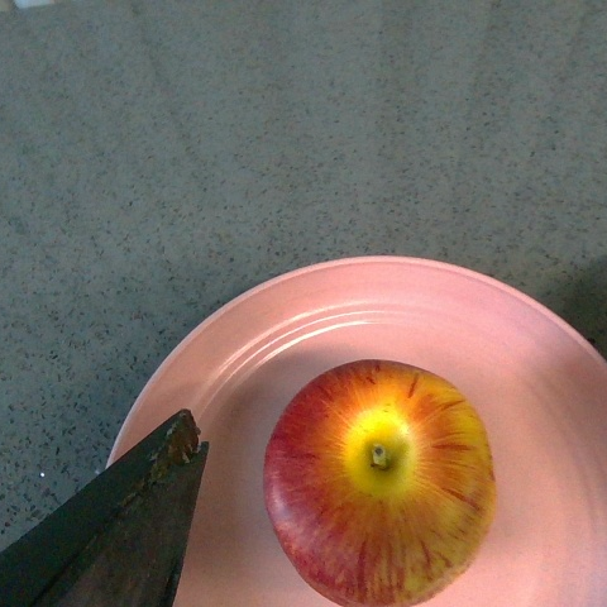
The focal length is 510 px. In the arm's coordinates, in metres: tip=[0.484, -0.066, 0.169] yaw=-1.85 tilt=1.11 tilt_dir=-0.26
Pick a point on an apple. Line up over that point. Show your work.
Apple: pixel (381, 493)
Going straight down, the gripper lands at: (389, 475)
Gap right in the image ≈ -0.002 m
Gap up in the image ≈ -0.005 m
Image right, in the arm's axes = (cos(yaw), sin(yaw)) = (cos(-1.85), sin(-1.85)) = (-0.276, -0.961)
Image up, in the arm's axes = (-sin(yaw), cos(yaw)) = (0.961, -0.276)
Move = gap right × image right + gap up × image up = -0.002 × (-0.276, -0.961) + (-0.005) × (0.961, -0.276) = (-0.004, 0.003) m
New position = tip + move = (0.484, -0.066) + (-0.004, 0.003) = (0.480, -0.063) m
Length of the move = √((-0.004)² + 0.003²) = 0.005 m
Lined up to begin with (within 0.02 m)? 0.005 < 0.02, so yes
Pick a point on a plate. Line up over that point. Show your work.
Plate: pixel (551, 404)
Going straight down, the gripper lands at: (389, 475)
Gap right in the image ≈ 0.069 m
Gap up in the image ≈ 0.044 m
Image right, in the arm's axes = (cos(yaw), sin(yaw)) = (cos(-1.85), sin(-1.85)) = (-0.276, -0.961)
Image up, in the arm's axes = (-sin(yaw), cos(yaw)) = (0.961, -0.276)
Move = gap right × image right + gap up × image up = 0.069 × (-0.276, -0.961) + 0.044 × (0.961, -0.276) = (0.023, -0.078) m
New position = tip + move = (0.484, -0.066) + (0.023, -0.078) = (0.507, -0.144) m
Length of the move = √(0.023² + (-0.078)²) = 0.081 m
Lined up to begin with (within 0.02 m)? 0.081 ≥ 0.02, so no
